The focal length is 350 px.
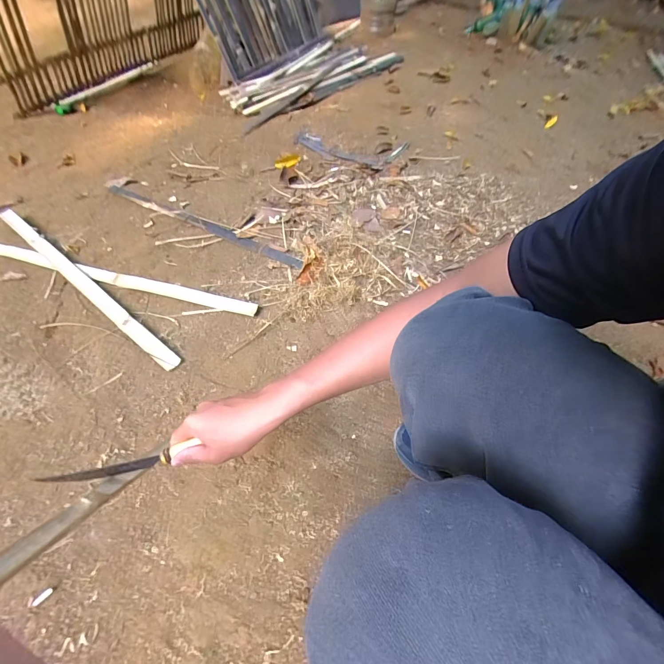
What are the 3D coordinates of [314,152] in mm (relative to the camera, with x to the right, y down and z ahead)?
(-72, -753, 1455)

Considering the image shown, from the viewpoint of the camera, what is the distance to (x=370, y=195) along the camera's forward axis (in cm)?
118.3

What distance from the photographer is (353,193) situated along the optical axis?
119.4 centimetres

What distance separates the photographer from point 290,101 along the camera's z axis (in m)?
1.956

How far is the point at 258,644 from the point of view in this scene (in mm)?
487

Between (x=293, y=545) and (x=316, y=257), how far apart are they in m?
0.645

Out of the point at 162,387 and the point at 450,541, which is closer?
the point at 450,541

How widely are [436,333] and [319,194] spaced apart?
1.073 meters

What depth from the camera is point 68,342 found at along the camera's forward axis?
0.808 meters

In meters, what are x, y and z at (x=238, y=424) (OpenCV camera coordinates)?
(-0.107, 0.106, 0.397)

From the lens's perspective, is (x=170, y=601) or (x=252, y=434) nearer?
(x=252, y=434)

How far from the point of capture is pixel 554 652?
11.8 cm

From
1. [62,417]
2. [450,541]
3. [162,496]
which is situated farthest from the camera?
[62,417]

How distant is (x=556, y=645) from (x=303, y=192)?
1.273 m

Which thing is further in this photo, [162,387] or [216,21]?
[216,21]

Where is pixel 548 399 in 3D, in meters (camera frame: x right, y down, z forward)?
(0.148, 0.046, 0.236)

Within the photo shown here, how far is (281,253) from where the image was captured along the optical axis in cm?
99.0

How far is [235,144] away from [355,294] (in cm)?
114.8

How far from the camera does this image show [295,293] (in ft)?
2.883

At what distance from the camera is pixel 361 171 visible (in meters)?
1.300

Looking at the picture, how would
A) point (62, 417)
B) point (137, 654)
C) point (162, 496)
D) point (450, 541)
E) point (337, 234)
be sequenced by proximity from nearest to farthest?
1. point (450, 541)
2. point (137, 654)
3. point (162, 496)
4. point (62, 417)
5. point (337, 234)

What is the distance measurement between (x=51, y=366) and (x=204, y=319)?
34.1 centimetres

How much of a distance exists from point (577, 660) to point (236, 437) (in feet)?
1.106
